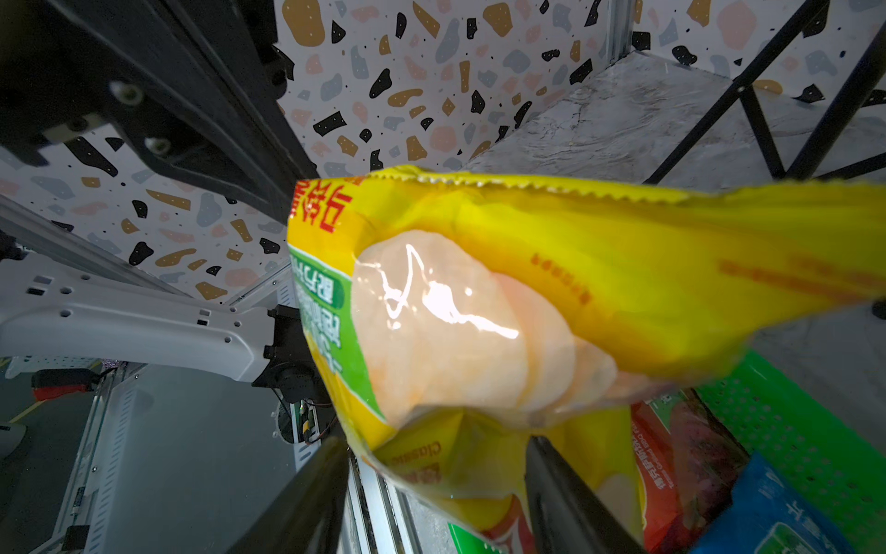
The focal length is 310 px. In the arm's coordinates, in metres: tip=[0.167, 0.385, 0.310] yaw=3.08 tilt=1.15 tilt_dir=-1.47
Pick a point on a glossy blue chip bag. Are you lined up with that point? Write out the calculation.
Glossy blue chip bag: at (770, 522)
Where the gripper would land if lowered straight down: (537, 508)
Gap right in the picture ~ 0.153 m
Gap up in the picture ~ -0.013 m
Picture right, in the arm's axes = (cos(yaw), sin(yaw)) = (cos(3.08), sin(3.08)) = (-0.998, 0.062)
Picture up, in the arm's axes = (-sin(yaw), cos(yaw)) = (-0.062, -0.998)
Move = gap right * picture right + gap up * picture up = 0.153 * (-0.998, 0.062) + (-0.013) * (-0.062, -0.998) = (-0.152, 0.022) m
Target = tip + move = (0.167, 0.385) + (-0.152, 0.022) = (0.015, 0.407) m
Length of the move = sqrt((-0.152)**2 + 0.022**2) = 0.154 m
Lined up (within 0.02 m)? 0.154 >= 0.02, so no
